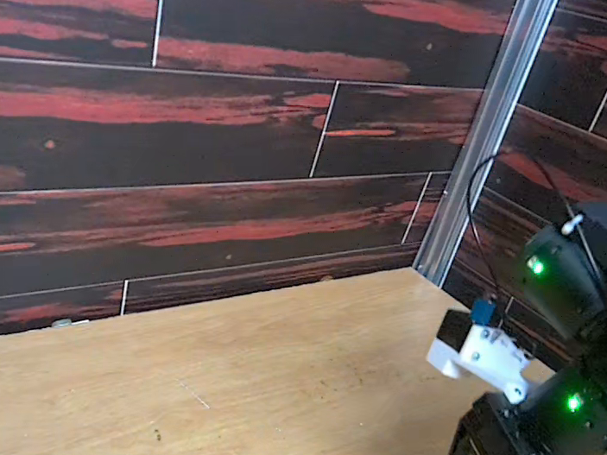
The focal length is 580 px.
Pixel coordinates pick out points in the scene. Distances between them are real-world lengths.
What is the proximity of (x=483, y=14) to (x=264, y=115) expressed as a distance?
0.32 metres

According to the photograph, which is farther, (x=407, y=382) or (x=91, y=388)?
(x=407, y=382)

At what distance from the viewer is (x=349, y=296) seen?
0.81m

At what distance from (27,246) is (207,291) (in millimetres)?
236

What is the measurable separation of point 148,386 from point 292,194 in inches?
11.45

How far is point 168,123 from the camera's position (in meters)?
0.58

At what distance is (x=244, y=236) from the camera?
2.325 feet

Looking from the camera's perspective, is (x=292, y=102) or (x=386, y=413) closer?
(x=386, y=413)

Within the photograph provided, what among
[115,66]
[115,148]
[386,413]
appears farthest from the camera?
[386,413]

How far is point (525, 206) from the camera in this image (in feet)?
2.77

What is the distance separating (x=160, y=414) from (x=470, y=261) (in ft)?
1.83

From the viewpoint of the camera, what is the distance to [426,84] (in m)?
0.78

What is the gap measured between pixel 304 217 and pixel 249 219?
8.5 cm

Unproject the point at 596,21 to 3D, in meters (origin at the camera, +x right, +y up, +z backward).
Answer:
(0.334, 0.219, -0.772)

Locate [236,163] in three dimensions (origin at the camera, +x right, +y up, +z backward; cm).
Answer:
(-7.7, 6.2, -65.0)

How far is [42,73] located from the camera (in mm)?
482

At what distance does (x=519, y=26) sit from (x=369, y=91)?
23.4 centimetres

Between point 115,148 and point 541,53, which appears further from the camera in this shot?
point 541,53

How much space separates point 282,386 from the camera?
1.963 ft

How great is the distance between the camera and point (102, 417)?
491 mm

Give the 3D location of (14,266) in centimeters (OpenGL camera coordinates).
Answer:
(-28.6, -3.6, -53.9)

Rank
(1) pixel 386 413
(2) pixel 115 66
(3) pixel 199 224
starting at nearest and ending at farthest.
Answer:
(2) pixel 115 66 < (1) pixel 386 413 < (3) pixel 199 224

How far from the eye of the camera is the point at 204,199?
0.65 meters
